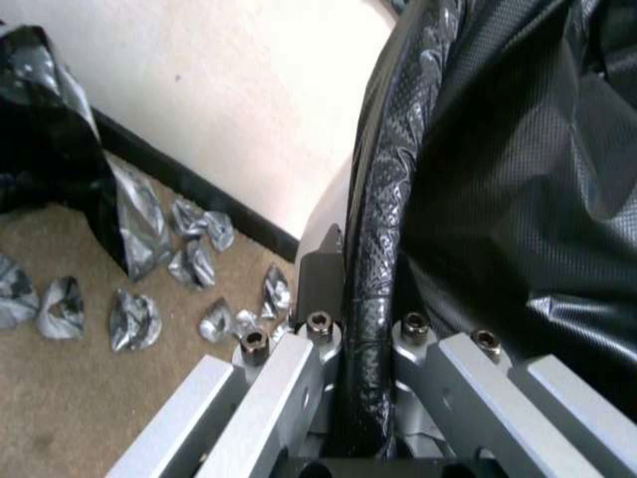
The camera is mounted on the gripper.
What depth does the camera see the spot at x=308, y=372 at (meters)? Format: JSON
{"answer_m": 0.087}
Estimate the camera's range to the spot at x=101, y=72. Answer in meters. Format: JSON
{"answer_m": 0.422}
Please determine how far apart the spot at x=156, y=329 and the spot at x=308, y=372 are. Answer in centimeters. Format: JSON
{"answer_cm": 44.8}
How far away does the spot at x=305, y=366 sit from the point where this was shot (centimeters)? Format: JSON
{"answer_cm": 8.5}
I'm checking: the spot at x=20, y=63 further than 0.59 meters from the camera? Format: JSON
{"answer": false}
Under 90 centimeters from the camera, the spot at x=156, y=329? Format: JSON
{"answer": true}
